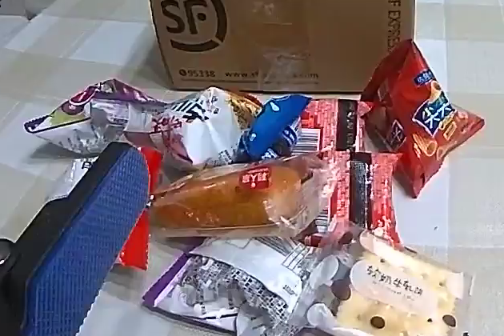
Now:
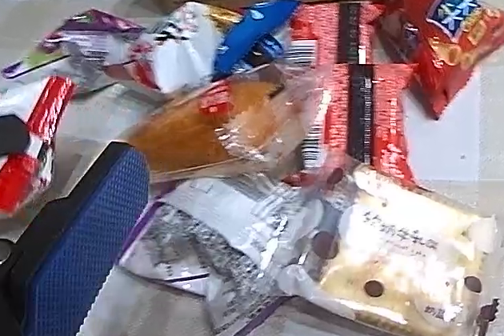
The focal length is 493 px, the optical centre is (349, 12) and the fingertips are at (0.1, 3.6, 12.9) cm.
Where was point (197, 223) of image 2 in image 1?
[238, 271]
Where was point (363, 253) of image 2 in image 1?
[368, 296]
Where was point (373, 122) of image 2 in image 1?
[370, 198]
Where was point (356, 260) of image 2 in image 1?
[363, 301]
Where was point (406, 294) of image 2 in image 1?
[400, 327]
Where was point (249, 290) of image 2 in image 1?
[280, 323]
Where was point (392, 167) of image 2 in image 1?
[385, 233]
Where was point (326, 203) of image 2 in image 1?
[338, 259]
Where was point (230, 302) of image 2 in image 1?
[261, 334]
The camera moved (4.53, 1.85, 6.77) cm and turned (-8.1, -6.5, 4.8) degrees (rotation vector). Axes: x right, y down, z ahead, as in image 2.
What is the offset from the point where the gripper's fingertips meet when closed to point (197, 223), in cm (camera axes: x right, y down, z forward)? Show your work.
Match in image 1: (238, 271)
Lens distortion: noticeable, but triangulation still works here
With the camera's turn undone = (238, 271) rotated by (8.1, 6.5, -4.8) degrees = (318, 190)
Shift in x = 318 - 197 = 121 px
Pixels from centre = 318 - 349 = -31 px
Depth = (focal length * move right - pixels from centre * move ahead) / shift = (493 * 4.53 - (-31) * 6.77) / 121 = (2233.29 - (-209.87)) / 121 = 2443.16 / 121 = 20.2 cm
Right of the camera ≈ -6.9 cm
Down from the camera ≈ 9.6 cm
From the fingertips = (right, down, depth) - fingertips = (-6.9, 9.6, 20.2) - (0.1, 3.6, 12.9) = (-7.0, 6.0, 7.3) cm
Between the fingers? no
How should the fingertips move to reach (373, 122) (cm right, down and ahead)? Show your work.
Match in image 1: (370, 198)
Lens distortion: small
With the camera's turn undone = (370, 198) rotated by (8.1, 6.5, -4.8) degrees = (437, 119)
Shift in x = 437 - 373 = 64 px
Pixels from centre = 437 - 349 = 88 px
Depth = (focal length * move right - pixels from centre * move ahead) / shift = (493 * 4.53 - 88 * 6.77) / 64 = (2233.29 - 595.76) / 64 = 1637.53 / 64 = 25.6 cm
Right of the camera = (x - centre x) * depth / focal length = (373 - 349) * 25.6 / 493 = 1.2 cm
Down from the camera = (y - centre y) * depth / focal length = (122 - 12) * 25.6 / 493 = 5.7 cm
From the fingertips = (right, down, depth) - fingertips = (1.2, 5.7, 25.6) - (0.1, 3.6, 12.9) = (1.1, 2.1, 12.7) cm
Between the fingers? no
